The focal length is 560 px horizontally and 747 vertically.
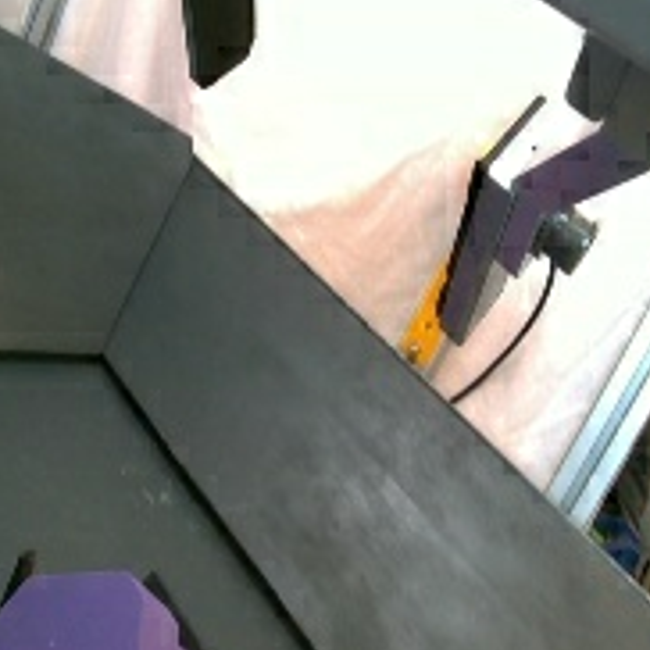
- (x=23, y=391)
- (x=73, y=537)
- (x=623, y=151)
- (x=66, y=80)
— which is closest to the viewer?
(x=623, y=151)

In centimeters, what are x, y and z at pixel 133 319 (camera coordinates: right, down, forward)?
(-18.6, -0.4, 53.4)

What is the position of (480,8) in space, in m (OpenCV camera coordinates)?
(0.170, -0.260, 0.606)

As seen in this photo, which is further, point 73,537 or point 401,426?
point 401,426

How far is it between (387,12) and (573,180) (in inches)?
24.23

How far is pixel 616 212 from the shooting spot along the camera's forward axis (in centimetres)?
54.9

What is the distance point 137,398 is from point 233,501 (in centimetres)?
11.7

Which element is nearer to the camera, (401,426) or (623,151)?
(623,151)

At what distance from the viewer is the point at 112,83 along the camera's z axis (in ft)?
2.755

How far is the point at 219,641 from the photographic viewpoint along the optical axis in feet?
1.217

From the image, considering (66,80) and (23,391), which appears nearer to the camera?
(23,391)

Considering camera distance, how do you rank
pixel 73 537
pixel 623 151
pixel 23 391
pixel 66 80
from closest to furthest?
pixel 623 151, pixel 73 537, pixel 23 391, pixel 66 80

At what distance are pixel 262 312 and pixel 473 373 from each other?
9.03 inches

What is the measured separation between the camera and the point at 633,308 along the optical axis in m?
0.538

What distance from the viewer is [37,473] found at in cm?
37.1

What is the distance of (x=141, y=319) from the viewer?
53.4 centimetres

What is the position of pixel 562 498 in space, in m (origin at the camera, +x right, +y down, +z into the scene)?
(0.216, 0.118, 0.528)

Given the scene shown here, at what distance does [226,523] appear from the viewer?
1.466ft

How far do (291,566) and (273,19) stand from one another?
1.746 feet

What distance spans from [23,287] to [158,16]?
0.488 metres

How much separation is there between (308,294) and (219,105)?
30.0 cm

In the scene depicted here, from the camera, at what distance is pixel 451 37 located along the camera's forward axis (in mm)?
617

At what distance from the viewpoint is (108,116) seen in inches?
21.08
